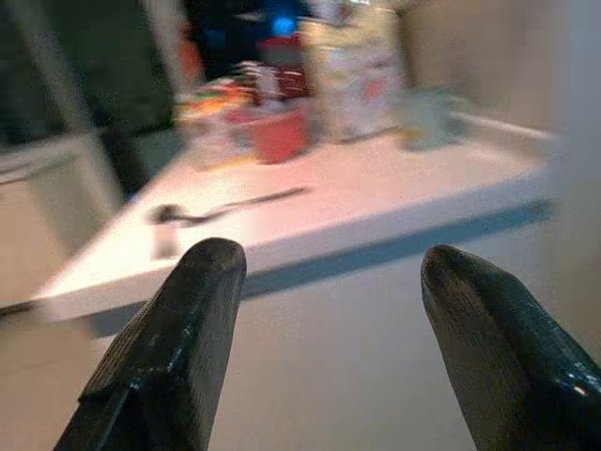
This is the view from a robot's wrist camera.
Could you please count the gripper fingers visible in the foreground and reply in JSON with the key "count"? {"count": 2}
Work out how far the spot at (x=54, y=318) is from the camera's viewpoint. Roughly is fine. 16 inches
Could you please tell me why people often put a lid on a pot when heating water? A lid traps heat and steam, so the water boils faster and less energy is wasted.
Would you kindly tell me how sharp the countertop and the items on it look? The countertop and the items on it look blurry and out of focus.
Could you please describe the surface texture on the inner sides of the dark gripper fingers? The inner sides of the dark gripper fingers look finely ridged or textured.
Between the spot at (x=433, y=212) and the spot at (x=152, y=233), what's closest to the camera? the spot at (x=433, y=212)
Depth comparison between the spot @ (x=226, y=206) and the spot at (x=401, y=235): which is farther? the spot @ (x=226, y=206)
